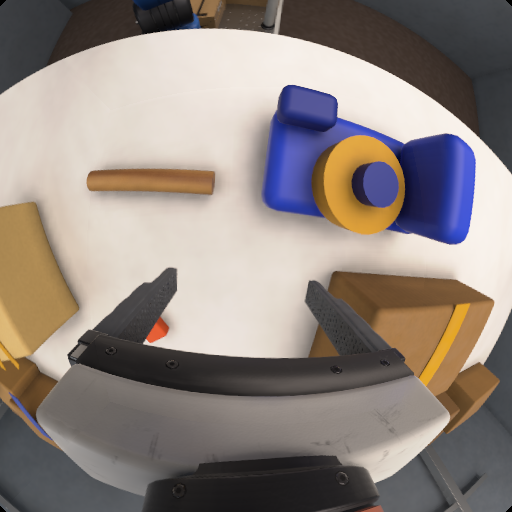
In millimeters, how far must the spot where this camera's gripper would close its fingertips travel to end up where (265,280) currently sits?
104

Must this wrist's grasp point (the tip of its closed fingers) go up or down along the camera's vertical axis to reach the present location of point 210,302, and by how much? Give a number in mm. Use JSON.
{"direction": "down", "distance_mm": 40}

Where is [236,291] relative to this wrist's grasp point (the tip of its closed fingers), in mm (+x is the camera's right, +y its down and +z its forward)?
(-15, 22, 102)

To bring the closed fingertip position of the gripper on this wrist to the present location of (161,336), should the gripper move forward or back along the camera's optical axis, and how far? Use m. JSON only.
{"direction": "forward", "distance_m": 0.088}

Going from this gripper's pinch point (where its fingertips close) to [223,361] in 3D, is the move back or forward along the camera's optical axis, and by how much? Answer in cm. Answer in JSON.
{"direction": "back", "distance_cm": 13.7}

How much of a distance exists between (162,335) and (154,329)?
0.015 meters

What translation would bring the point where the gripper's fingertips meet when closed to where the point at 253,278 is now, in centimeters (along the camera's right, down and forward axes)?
(0.9, 0.3, 9.8)

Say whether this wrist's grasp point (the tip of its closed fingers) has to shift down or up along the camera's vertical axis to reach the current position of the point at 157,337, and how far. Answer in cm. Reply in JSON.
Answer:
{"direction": "down", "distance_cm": 9.7}

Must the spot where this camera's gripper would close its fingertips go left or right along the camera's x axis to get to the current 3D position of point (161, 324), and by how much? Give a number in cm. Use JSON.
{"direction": "left", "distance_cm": 13.3}

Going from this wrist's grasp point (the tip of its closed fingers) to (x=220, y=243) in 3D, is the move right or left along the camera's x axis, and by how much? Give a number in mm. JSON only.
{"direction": "left", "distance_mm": 35}

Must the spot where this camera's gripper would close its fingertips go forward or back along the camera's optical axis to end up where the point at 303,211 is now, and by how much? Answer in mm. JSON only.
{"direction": "forward", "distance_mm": 30}

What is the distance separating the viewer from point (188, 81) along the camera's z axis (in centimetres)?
21.8

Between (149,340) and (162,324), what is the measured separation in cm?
3.7

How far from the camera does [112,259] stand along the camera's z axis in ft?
0.913

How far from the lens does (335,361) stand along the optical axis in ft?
0.240

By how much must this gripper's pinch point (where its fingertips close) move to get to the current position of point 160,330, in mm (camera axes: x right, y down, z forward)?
(-132, 83, 85)

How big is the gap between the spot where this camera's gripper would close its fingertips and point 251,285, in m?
0.102

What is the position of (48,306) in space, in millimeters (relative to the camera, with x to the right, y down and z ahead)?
(-326, 79, 219)

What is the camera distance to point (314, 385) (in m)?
0.060
